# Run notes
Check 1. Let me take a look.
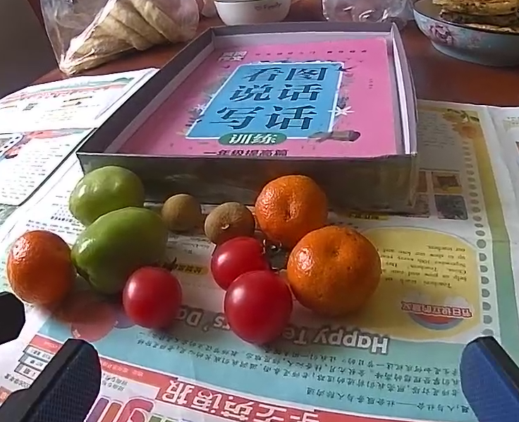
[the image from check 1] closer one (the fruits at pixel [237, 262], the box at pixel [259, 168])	The fruits.
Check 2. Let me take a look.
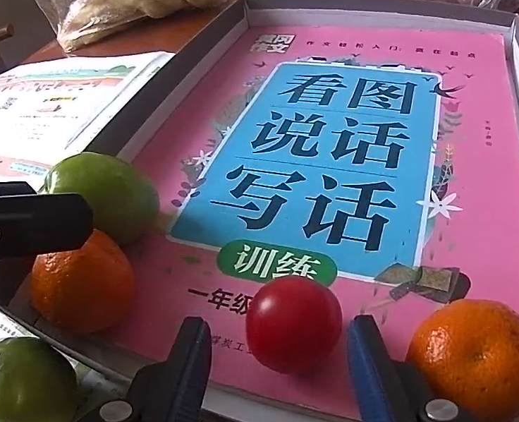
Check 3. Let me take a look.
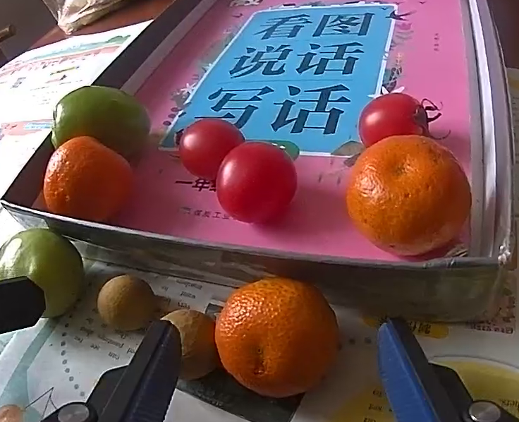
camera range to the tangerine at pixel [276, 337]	121 mm.
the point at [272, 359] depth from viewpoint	121 mm.
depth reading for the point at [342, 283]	133 mm.
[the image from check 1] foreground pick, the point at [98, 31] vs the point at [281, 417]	The point at [281, 417].
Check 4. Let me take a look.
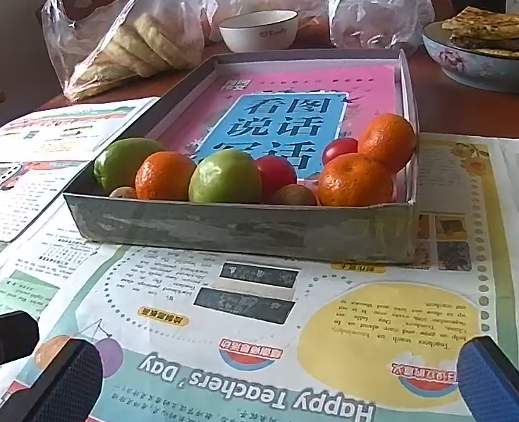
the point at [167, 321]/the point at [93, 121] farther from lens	The point at [93, 121].
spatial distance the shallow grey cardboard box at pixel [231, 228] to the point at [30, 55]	1330 mm.
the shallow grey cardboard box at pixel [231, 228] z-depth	244 mm.
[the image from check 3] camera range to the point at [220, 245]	138 mm.
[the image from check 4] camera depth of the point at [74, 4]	1157 mm.
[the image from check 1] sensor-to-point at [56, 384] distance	84 mm.
